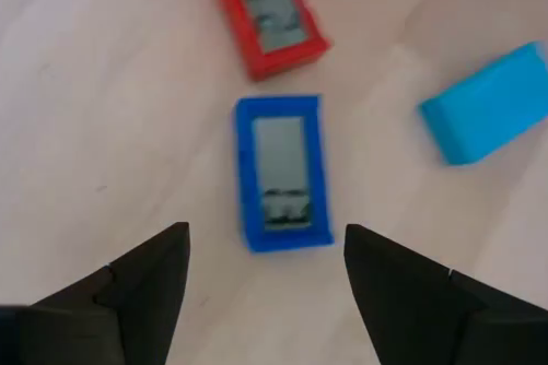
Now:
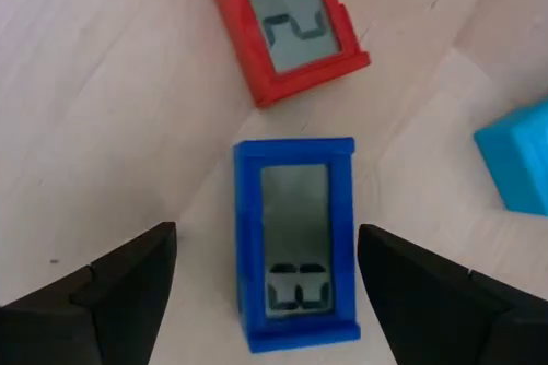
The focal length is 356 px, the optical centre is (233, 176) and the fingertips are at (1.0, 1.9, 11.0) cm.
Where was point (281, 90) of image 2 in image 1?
[268, 63]
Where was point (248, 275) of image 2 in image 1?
[248, 198]
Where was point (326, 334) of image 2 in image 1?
[307, 241]
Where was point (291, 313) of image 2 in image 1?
[279, 223]
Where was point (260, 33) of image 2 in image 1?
[252, 26]
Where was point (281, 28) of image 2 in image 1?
[267, 23]
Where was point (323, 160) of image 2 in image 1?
[300, 113]
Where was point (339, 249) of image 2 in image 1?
[315, 179]
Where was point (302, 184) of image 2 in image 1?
[285, 131]
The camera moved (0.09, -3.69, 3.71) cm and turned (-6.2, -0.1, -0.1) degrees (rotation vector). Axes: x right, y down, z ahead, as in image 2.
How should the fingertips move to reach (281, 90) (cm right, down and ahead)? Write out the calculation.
In image 1: (268, 63)
Lens distortion: small
Without the rotation = (268, 63) rotated by (6.2, 0.1, 0.1) degrees = (270, 19)
Parallax in y = 19 − 90 = -71 px
Pixels from centre = 19 − 176 = -157 px
Depth = (focal length × move down − pixels from centre × move ahead) / parallax = (356 × (-3.69) − (-157) × 3.71) / (-71) = (-1313.64 − (-582.47)) / (-71) = -731.17 / (-71) = 10.3 cm
Right of the camera = (x − centre x) × depth / focal length = (281 − 233) × 10.3 / 356 = 1.4 cm
Down from the camera = (y − centre y) × depth / focal length = (90 − 176) × 10.3 / 356 = -2.5 cm
From the fingertips = (right, down, depth) − fingertips = (1.4, -2.5, 10.3) − (1.0, 1.9, 11.0) = (0.4, -4.4, -0.7) cm
Would the fingertips close on that exact spot? no
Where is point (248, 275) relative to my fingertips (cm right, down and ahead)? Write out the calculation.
In image 1: (248, 198)
Lens distortion: small
Without the rotation = (248, 198) rotated by (6.2, 0.1, 0.1) degrees = (249, 159)
Parallax in y = 159 − 275 = -116 px
Pixels from centre = 159 − 176 = -17 px
Depth = (focal length × move down − pixels from centre × move ahead) / parallax = (356 × (-3.69) − (-17) × 3.71) / (-116) = (-1313.64 − (-63.07)) / (-116) = -1250.57 / (-116) = 10.8 cm
Right of the camera = (x − centre x) × depth / focal length = (248 − 233) × 10.8 / 356 = 0.5 cm
Down from the camera = (y − centre y) × depth / focal length = (275 − 176) × 10.8 / 356 = 3.0 cm
From the fingertips = (right, down, depth) − fingertips = (0.5, 3.0, 10.8) − (1.0, 1.9, 11.0) = (-0.5, 1.1, -0.2) cm
Would the fingertips close on that exact spot? yes
